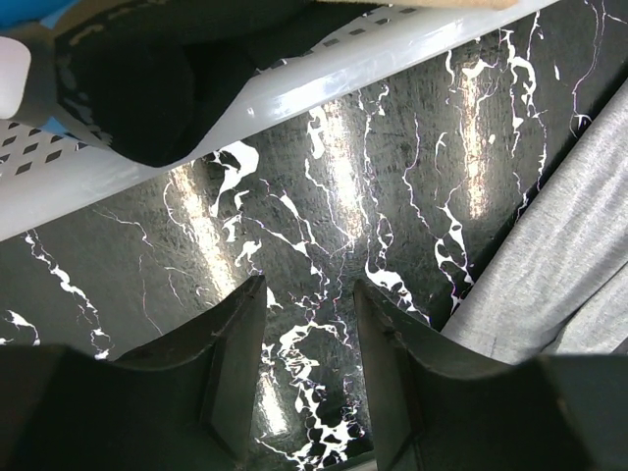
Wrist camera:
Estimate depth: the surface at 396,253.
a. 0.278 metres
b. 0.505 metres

a

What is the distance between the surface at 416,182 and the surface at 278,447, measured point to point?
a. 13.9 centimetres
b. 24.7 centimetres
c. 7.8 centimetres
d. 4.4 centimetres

b

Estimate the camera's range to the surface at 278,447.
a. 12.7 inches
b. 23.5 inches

a

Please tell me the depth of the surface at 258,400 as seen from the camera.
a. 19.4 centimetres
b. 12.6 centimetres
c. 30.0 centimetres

c

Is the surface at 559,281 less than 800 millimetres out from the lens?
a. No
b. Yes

b

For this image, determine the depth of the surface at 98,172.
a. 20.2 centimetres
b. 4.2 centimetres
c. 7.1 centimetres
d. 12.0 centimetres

d

